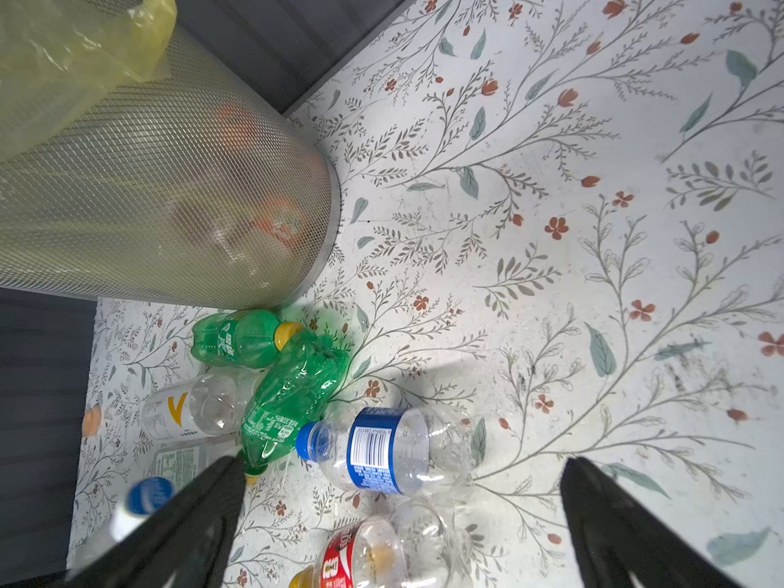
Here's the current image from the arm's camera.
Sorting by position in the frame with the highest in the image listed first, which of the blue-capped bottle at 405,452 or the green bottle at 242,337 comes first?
the green bottle
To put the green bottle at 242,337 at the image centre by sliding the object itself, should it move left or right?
right
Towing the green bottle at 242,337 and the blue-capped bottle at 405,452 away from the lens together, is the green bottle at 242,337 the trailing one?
no
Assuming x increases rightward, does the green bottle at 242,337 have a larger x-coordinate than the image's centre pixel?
no
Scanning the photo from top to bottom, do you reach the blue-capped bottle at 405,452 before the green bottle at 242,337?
no
